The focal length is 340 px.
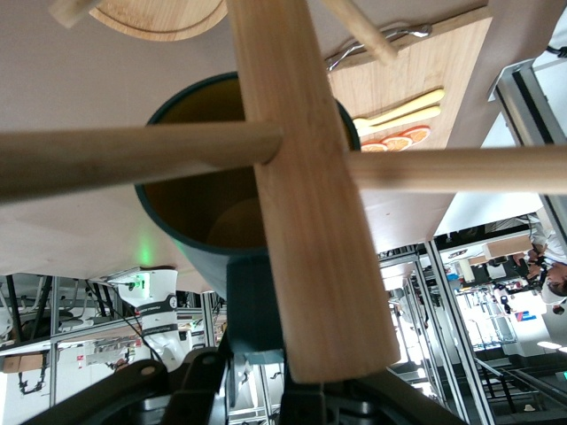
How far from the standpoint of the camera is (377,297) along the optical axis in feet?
0.22

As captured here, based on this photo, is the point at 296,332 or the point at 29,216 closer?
the point at 296,332

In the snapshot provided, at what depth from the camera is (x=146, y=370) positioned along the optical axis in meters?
0.11

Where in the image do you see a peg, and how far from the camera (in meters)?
(133, 151), 0.055 meters

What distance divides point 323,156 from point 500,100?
21.00 inches

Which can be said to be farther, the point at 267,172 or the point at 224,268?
the point at 224,268

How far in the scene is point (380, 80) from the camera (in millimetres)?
419

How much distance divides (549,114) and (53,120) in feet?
2.03

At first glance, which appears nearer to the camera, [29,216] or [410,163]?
[410,163]

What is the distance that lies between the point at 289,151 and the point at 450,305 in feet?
5.81

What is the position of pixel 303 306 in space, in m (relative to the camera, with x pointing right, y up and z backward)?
(0.003, -0.018, -0.069)

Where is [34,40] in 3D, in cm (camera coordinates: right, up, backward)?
(-22.1, 15.5, -30.0)

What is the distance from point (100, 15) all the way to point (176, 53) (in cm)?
7.6

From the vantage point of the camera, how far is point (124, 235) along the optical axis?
796 mm

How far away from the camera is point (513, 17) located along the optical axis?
1.253ft

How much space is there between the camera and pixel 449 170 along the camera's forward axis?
0.230ft

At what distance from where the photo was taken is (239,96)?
145 millimetres

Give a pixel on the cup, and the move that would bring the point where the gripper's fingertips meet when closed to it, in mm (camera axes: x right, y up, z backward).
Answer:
(185, 209), offset (-36, 65, 8)

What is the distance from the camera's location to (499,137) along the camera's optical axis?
26.71 inches
